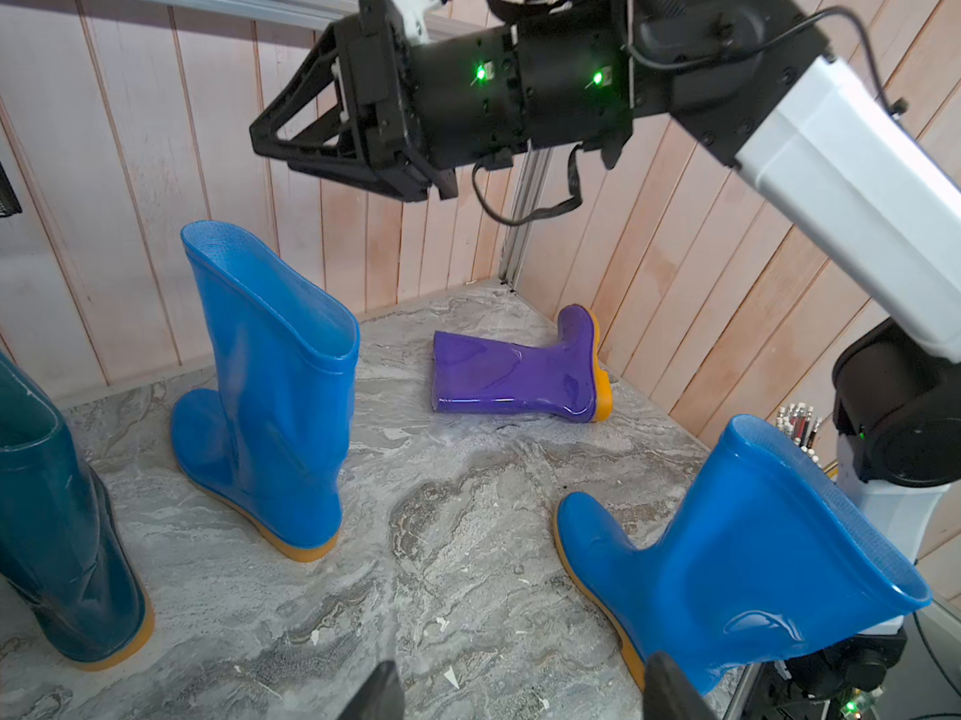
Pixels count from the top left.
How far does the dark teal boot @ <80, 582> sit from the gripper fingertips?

~0.328 meters

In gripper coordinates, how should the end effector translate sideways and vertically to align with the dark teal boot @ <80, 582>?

left: 0.269 meters; down: 0.122 meters

